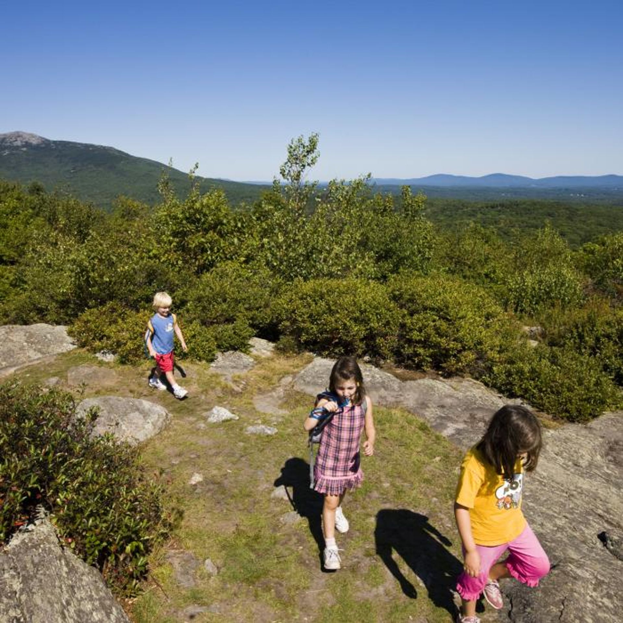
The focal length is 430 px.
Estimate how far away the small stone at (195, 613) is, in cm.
460.5
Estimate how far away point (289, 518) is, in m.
6.086
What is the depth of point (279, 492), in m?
6.615
